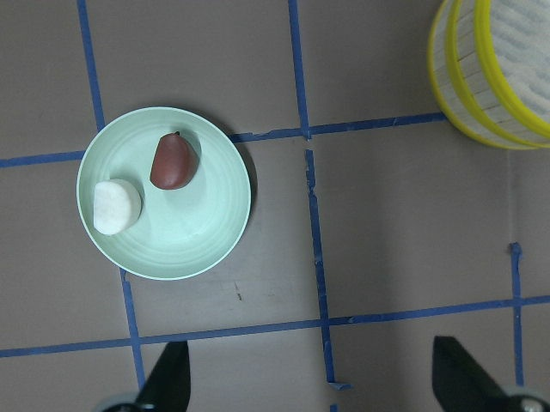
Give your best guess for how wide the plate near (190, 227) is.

19.9 centimeters

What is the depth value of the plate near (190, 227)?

48.3 centimeters

